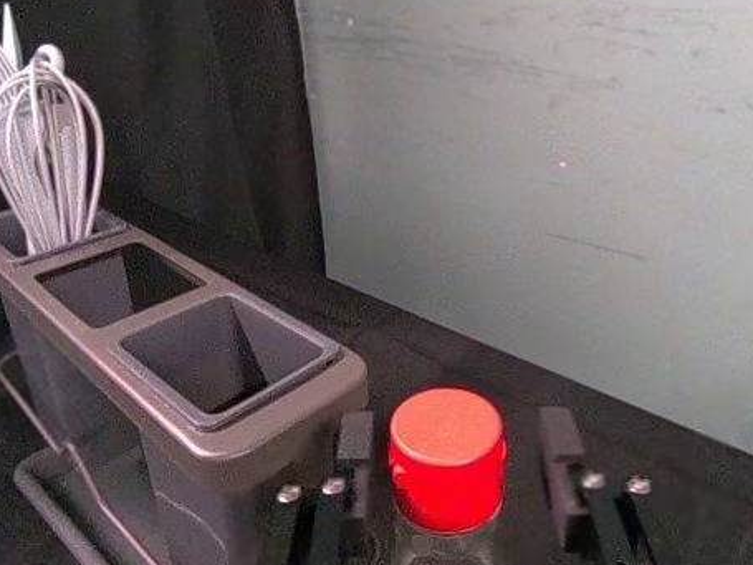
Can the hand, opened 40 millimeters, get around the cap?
Yep.
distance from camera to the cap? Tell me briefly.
The cap has a depth from the camera of 162 millimeters.
